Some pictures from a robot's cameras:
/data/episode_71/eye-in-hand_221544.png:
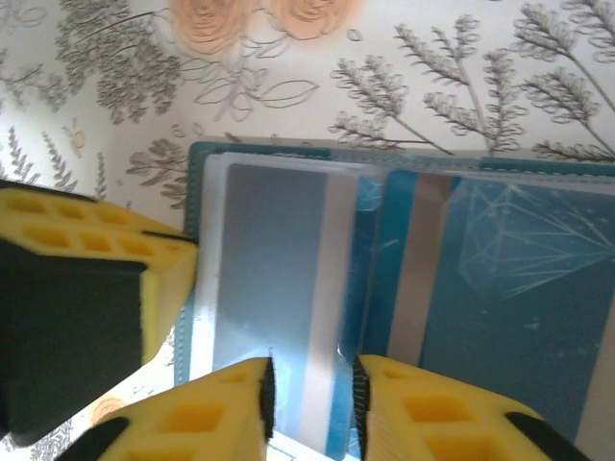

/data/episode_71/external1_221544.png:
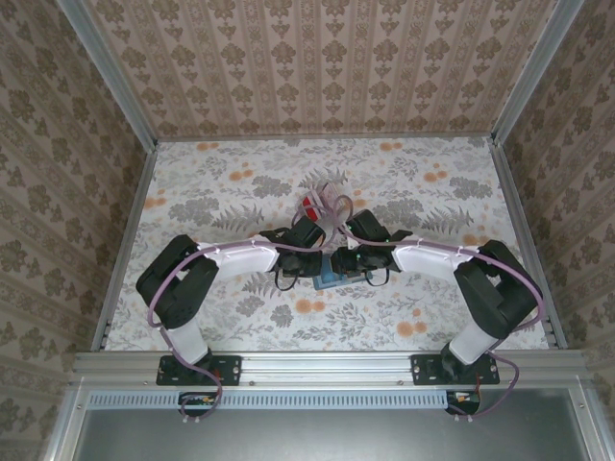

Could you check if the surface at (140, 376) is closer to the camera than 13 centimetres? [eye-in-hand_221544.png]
nope
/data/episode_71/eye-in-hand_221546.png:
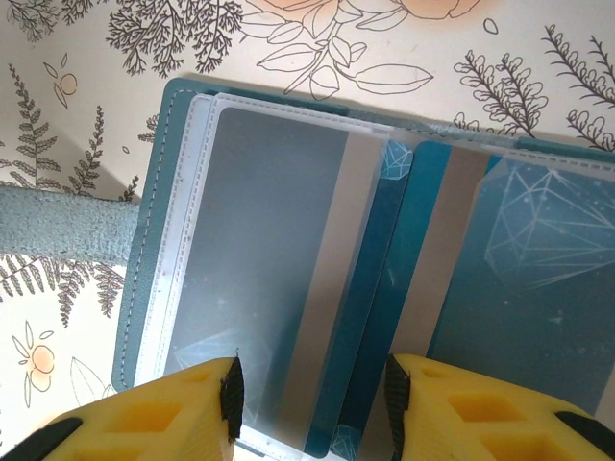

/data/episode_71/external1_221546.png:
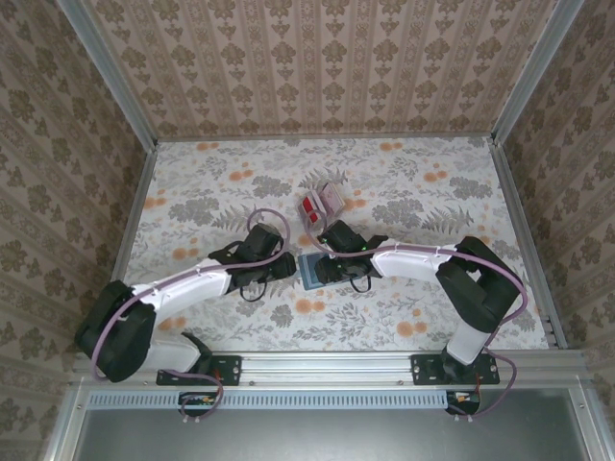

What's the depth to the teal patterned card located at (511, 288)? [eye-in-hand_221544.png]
8.8 centimetres
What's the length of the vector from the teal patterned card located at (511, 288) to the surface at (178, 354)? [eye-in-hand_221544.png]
12.3 centimetres
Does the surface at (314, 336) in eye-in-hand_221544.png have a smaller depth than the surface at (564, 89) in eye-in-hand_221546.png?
nope
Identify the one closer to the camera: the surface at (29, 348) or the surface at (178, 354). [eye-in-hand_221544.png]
the surface at (29, 348)
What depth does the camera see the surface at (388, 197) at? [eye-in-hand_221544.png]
9.9 centimetres
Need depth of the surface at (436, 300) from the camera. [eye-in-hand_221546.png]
9.2 centimetres
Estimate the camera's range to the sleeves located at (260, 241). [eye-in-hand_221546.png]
10.3 centimetres
